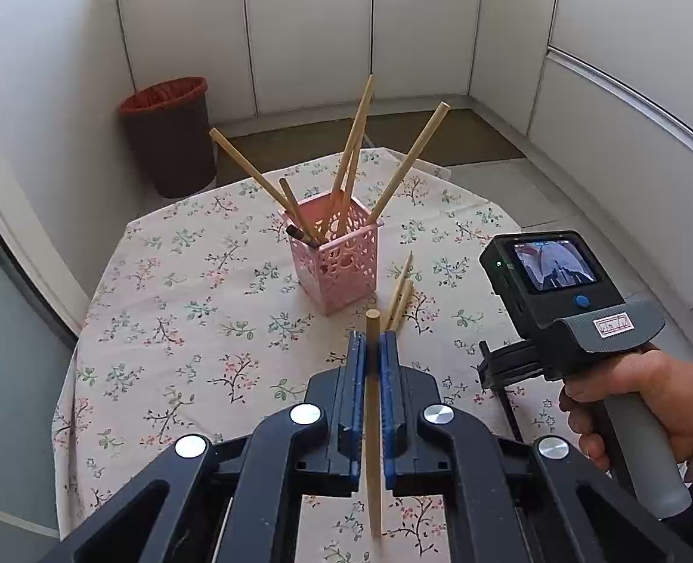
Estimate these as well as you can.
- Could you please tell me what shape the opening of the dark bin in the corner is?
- The opening of the dark bin is round.
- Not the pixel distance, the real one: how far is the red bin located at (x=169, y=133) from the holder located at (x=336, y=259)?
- approx. 769 millimeters
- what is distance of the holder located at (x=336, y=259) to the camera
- approx. 346 millimeters
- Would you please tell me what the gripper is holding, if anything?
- The gripper is holding a thin, light-brown stick upright between its blue jaws.
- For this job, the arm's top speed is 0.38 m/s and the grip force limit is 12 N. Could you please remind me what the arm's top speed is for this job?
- The arm's top speed for this job is 0.38 m/s.
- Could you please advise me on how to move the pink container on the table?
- Please keep it upright and move it slowly so that it doesn't tip over and spill its contents.
